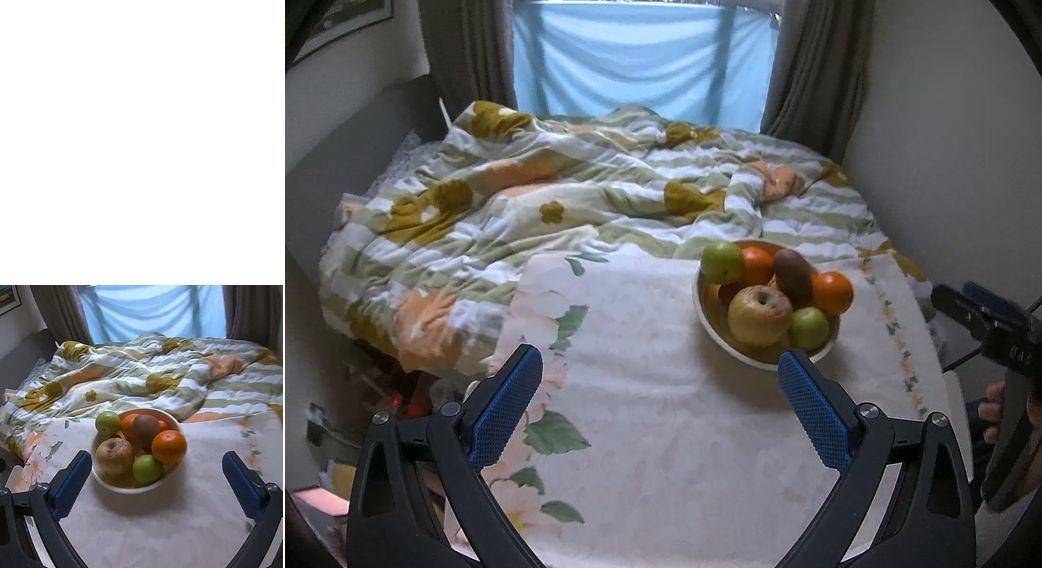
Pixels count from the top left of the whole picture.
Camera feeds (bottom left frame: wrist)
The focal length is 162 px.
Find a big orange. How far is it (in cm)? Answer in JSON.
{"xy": [168, 446], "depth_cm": 24.8}
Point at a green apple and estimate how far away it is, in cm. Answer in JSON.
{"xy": [146, 469], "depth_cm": 25.1}
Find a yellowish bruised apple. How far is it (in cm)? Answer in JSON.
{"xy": [114, 455], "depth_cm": 25.7}
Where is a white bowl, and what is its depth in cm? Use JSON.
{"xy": [113, 484], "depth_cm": 26.6}
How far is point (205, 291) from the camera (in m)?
1.053
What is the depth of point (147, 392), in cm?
75.6
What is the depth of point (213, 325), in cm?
125.7
